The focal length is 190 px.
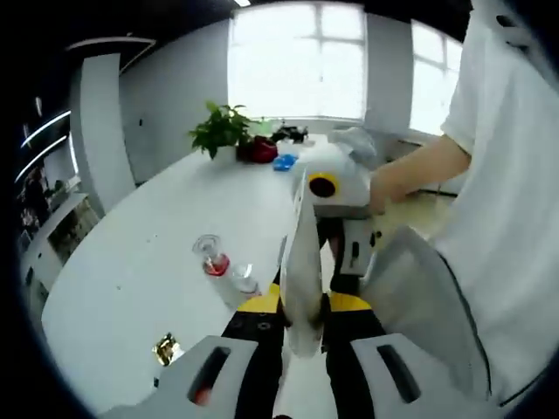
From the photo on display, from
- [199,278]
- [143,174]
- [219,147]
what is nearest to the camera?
[199,278]

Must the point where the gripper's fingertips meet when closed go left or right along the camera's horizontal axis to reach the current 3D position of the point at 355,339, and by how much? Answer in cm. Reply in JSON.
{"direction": "right", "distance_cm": 2.7}

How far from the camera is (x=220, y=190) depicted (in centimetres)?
72.6

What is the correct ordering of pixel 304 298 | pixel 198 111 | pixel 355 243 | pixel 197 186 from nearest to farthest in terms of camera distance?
pixel 304 298
pixel 355 243
pixel 197 186
pixel 198 111

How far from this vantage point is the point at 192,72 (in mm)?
1613

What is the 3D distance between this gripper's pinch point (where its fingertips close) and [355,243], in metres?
0.073

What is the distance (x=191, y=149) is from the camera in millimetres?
2255

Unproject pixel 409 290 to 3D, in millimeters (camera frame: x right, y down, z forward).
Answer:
(188, 127, 252)

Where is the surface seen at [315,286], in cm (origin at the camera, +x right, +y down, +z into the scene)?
(0.9, 3.7, 9.0)

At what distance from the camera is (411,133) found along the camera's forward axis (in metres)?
1.896

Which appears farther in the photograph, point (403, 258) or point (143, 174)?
point (143, 174)

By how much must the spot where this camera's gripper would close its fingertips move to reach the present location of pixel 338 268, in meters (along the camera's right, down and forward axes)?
(0.039, -0.003, 0.033)

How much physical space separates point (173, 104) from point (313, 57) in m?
1.983

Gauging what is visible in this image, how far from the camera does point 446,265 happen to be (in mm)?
197

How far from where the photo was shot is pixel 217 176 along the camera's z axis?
853 millimetres

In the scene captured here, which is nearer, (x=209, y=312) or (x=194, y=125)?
(x=209, y=312)

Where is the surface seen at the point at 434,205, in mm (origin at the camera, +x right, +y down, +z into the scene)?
(1857, -129, 2008)

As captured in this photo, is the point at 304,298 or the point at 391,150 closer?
the point at 304,298

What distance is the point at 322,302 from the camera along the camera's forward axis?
0.099 metres

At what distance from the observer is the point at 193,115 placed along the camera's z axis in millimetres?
1976

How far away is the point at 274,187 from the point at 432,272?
2.067ft

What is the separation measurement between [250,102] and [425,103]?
2287mm

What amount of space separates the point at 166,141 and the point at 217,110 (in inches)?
83.08

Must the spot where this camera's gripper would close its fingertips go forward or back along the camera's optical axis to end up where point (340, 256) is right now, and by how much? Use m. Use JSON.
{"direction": "forward", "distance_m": 0.042}

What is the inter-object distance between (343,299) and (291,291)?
3.3cm

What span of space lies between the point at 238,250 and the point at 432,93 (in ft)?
9.139

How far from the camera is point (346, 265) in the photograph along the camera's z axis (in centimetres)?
15.2
